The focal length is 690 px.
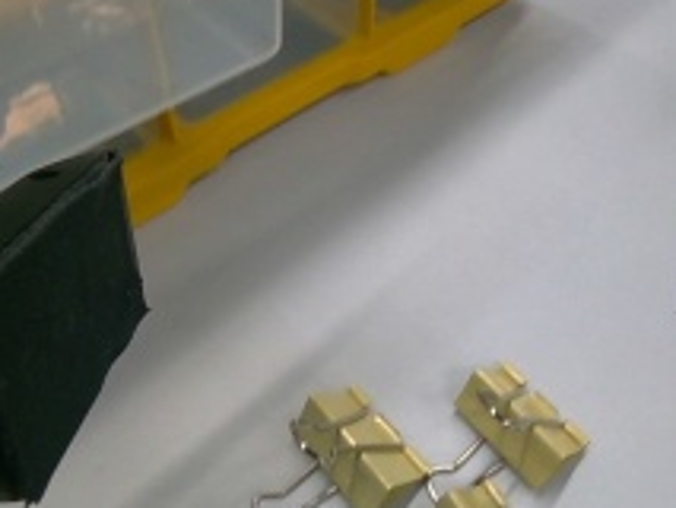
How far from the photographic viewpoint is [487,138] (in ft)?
1.149

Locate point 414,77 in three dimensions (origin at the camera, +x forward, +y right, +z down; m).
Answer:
(0.381, 0.043, -0.098)

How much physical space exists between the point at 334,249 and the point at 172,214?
0.075m

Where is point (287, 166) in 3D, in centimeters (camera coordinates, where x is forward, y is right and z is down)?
(33.4, -2.4, -4.2)

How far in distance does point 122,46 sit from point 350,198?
164mm

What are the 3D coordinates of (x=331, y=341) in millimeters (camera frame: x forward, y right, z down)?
(272, -2, 34)

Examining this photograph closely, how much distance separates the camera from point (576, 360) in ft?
0.878

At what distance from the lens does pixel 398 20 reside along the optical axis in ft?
1.223

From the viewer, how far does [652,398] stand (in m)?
0.257

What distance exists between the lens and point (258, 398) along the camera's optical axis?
0.839 feet

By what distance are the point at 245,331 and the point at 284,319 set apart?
1.6cm

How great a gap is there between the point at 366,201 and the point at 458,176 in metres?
0.049

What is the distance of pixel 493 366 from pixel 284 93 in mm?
164

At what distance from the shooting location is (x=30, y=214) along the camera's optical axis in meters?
0.082

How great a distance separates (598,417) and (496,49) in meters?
0.234

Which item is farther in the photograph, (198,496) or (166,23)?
(198,496)

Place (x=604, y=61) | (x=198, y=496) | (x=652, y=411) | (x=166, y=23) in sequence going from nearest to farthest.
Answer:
(x=166, y=23)
(x=198, y=496)
(x=652, y=411)
(x=604, y=61)

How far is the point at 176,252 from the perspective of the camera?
0.299 metres

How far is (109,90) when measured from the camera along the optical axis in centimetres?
17.4

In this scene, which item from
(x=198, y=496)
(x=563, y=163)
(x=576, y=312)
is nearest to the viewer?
(x=198, y=496)

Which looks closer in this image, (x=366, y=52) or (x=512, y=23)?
(x=366, y=52)

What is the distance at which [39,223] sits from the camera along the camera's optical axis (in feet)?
0.261

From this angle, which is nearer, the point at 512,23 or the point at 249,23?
the point at 249,23
